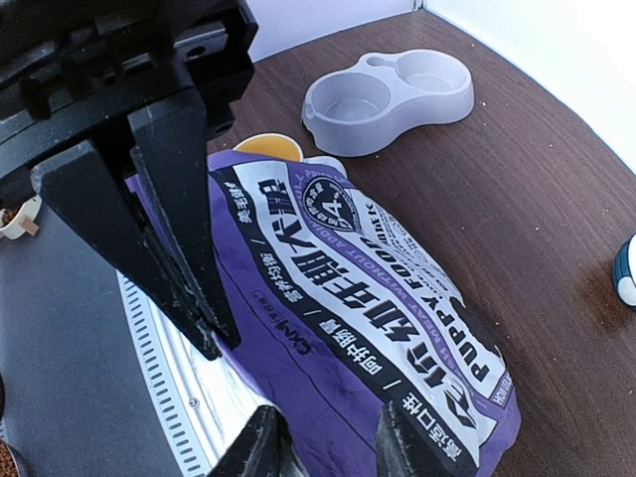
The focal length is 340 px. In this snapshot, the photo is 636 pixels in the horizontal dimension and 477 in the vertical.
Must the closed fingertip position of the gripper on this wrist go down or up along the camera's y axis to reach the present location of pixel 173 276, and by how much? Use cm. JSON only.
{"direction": "up", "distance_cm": 4.3}

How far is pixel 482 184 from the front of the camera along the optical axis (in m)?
0.441

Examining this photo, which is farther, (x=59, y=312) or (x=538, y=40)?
(x=538, y=40)

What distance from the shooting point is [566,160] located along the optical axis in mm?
448

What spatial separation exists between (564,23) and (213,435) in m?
0.855

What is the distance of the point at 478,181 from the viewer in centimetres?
44.3

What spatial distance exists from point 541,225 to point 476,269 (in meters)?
0.128

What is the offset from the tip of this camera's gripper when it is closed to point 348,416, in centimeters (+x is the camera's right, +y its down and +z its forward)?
(0.7, 1.0, 1.6)

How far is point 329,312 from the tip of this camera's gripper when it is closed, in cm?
6.3

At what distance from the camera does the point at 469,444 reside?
123mm

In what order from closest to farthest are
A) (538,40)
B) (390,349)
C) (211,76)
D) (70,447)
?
(211,76), (390,349), (70,447), (538,40)

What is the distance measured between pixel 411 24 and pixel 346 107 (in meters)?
0.361

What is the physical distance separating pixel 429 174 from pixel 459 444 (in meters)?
0.391

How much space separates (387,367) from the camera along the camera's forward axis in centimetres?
13.5

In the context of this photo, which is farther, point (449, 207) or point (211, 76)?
point (449, 207)

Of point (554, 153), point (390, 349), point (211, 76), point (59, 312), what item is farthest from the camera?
point (554, 153)

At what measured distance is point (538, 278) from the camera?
368 mm

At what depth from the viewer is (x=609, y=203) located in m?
0.403

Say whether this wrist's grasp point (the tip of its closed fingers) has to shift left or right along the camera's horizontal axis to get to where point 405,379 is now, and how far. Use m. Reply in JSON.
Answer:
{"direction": "right", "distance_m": 0.034}

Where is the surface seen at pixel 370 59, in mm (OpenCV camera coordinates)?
(81, -304, 522)

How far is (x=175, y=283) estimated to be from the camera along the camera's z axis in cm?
9.0

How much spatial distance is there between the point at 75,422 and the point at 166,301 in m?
0.447

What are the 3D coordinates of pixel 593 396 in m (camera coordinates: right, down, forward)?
(0.330, 0.195, 0.286)

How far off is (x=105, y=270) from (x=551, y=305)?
0.616m

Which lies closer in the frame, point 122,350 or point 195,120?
point 195,120

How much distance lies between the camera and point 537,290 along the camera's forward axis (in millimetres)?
361

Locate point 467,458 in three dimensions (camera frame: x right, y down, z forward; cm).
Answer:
(6.3, 9.7, 11.6)
